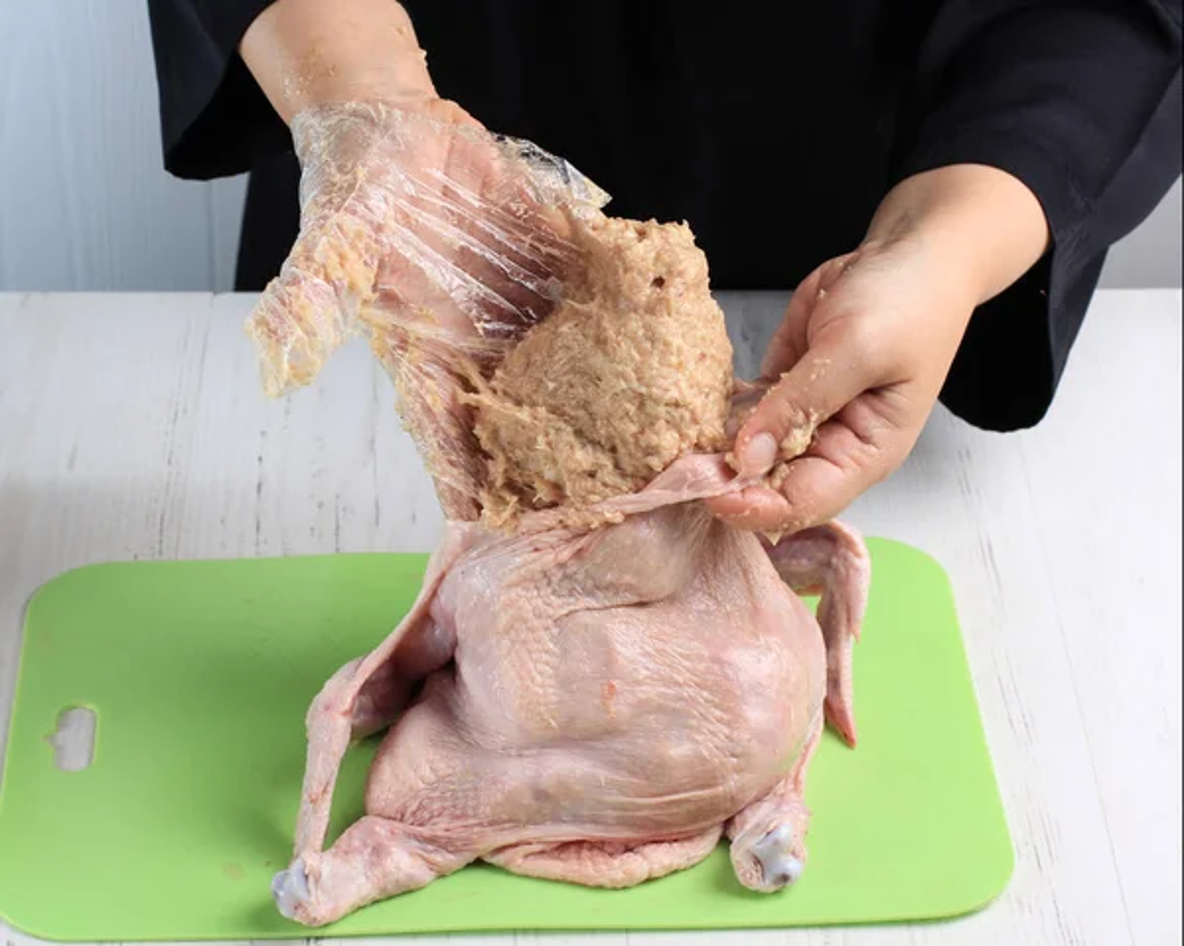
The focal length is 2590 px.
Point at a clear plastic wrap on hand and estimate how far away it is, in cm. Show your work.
Location: (419, 259)
Opposite edges: (446, 101), (446, 512)
Size in pixels = 512 - 101 = 411 px
True size ≈ 15.0 cm
Distance = focal length × true size / size in pixels = 2590 × 15.0 / 411 = 94.5 cm
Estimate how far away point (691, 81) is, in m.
1.18
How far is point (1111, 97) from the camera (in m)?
1.15
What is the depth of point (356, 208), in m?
0.92
